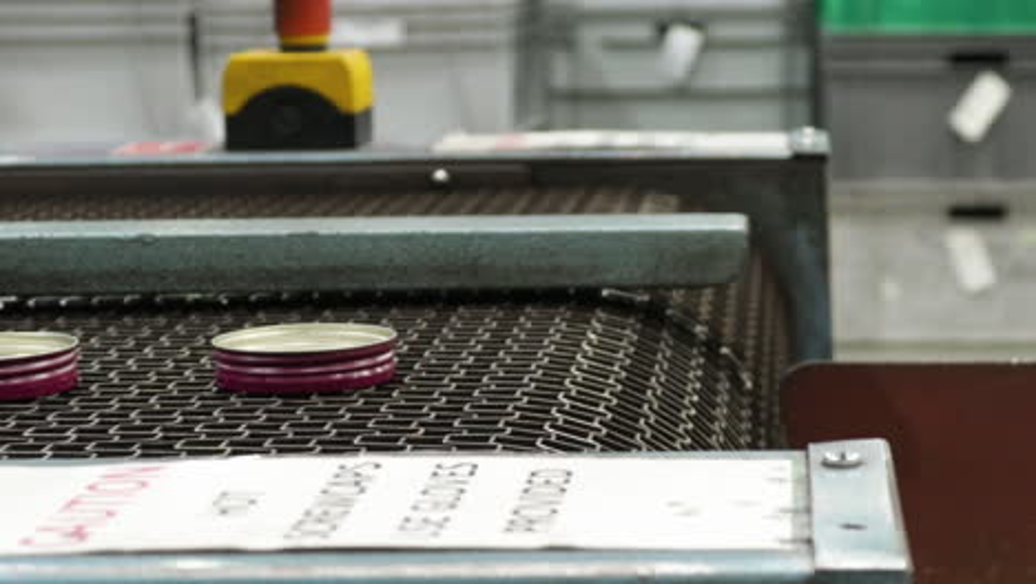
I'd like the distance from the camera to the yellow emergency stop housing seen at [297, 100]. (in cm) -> 132.0 cm
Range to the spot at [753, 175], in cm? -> 126.2 cm
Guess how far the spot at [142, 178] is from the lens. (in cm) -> 126.6 cm
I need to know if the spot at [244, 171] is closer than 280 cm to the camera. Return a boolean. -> true
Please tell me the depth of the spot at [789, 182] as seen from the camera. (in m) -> 1.265 m
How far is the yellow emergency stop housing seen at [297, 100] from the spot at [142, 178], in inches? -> 3.7 in
